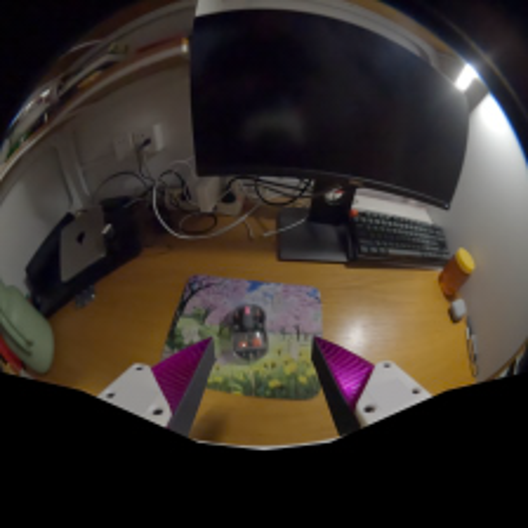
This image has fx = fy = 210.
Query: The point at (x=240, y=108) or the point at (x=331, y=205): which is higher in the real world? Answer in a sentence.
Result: The point at (x=240, y=108) is higher.
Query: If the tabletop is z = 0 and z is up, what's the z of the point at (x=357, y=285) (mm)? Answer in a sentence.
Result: It's 0 millimetres up.
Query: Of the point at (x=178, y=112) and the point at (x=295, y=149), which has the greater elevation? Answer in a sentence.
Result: It's the point at (x=178, y=112).
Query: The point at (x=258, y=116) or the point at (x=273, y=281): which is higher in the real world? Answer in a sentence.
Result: The point at (x=258, y=116) is higher.
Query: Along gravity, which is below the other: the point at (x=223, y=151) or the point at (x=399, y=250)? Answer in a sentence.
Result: It's the point at (x=399, y=250).
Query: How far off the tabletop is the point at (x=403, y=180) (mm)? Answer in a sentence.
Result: It's 213 millimetres up.
